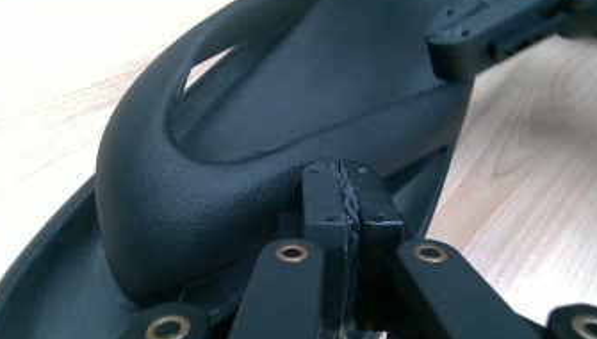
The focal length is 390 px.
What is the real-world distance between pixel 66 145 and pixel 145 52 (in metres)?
0.05

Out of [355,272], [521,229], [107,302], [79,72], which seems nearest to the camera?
[355,272]

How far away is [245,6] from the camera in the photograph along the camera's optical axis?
0.505ft

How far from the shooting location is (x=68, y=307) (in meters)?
0.11

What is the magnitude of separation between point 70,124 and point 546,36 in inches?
6.94

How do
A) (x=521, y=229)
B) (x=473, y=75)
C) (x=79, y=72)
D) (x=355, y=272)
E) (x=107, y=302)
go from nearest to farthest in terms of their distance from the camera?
(x=355, y=272)
(x=107, y=302)
(x=473, y=75)
(x=79, y=72)
(x=521, y=229)

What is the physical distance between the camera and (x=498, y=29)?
131 mm

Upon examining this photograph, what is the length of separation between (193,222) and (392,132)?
2.68 inches

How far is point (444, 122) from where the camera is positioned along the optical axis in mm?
142

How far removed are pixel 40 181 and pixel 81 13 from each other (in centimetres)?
8.0

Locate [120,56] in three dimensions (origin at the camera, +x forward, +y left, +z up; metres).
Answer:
(0.169, 0.077, 0.049)

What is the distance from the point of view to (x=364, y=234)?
0.253 feet

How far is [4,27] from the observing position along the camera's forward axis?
0.16 metres

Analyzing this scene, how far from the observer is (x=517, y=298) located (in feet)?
0.58

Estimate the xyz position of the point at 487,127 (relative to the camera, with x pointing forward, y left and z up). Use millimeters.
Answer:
(216, -105, 23)

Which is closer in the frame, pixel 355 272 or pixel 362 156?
pixel 355 272

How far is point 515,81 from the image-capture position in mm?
239

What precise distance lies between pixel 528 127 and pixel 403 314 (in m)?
0.20

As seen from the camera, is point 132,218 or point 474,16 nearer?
point 132,218

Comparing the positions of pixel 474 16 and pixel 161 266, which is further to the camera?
pixel 474 16

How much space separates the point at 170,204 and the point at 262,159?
0.99 inches

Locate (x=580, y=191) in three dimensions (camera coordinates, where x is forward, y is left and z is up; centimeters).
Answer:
(21.7, -15.9, -1.3)

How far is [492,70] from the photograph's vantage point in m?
0.24
